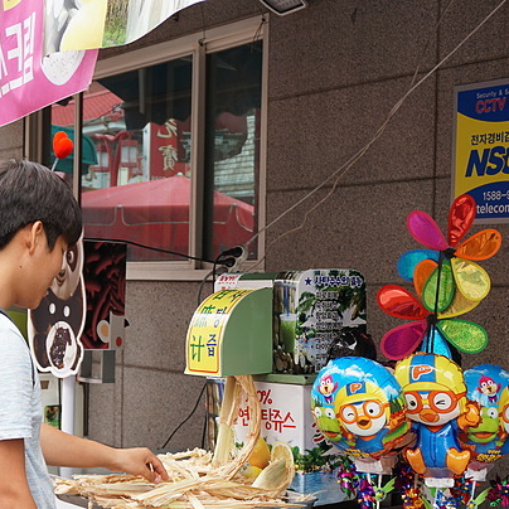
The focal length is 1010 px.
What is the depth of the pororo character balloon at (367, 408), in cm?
281.4
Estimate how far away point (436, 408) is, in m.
2.824
